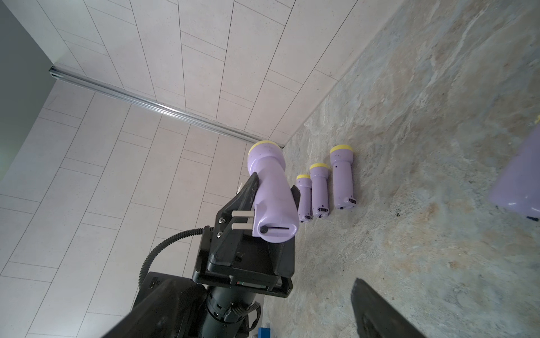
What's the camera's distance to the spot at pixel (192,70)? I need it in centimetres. 61.0 cm
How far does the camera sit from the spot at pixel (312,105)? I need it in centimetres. 65.5 cm
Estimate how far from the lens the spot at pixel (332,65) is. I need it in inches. 20.6 in
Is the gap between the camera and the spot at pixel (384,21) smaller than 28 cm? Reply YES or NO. NO
